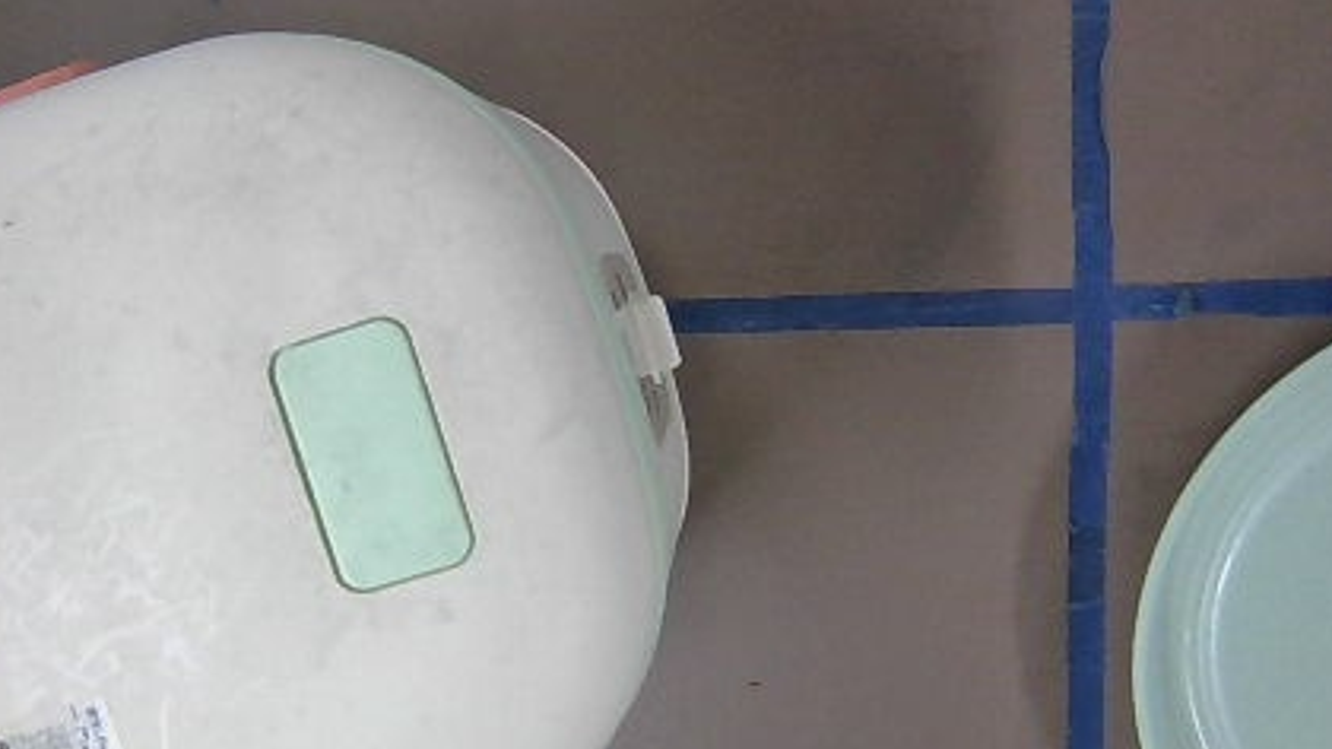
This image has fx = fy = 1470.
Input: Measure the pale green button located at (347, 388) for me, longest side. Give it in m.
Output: 0.044
